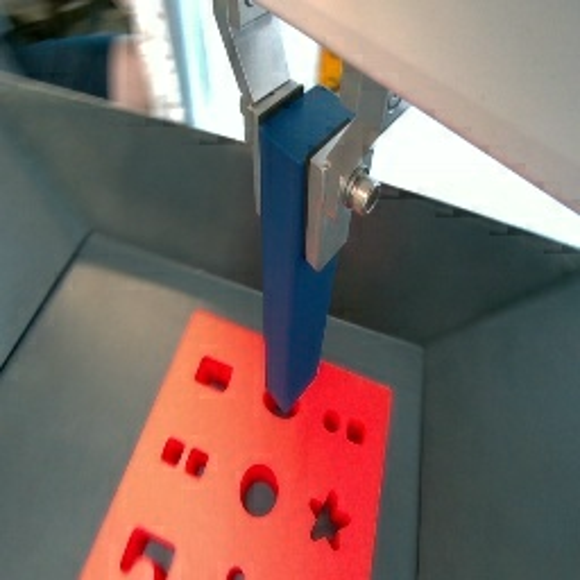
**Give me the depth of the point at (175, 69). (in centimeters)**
40.8cm

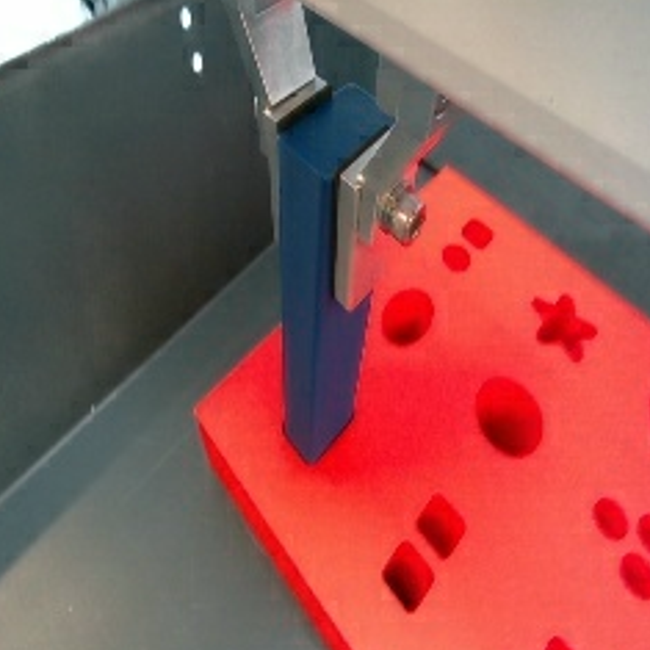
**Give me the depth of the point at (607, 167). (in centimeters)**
6.6cm

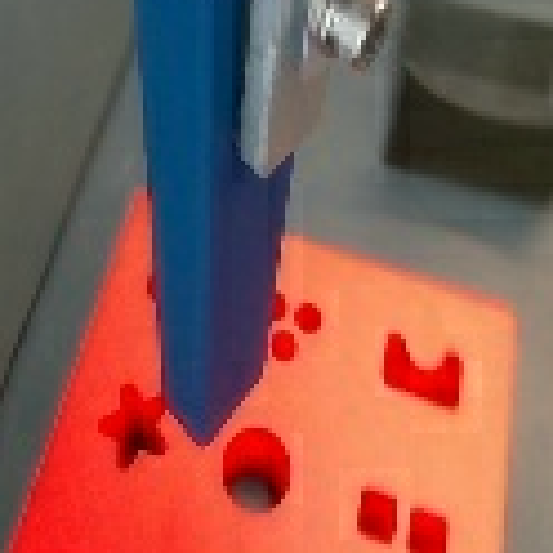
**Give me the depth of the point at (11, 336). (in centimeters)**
42.9cm

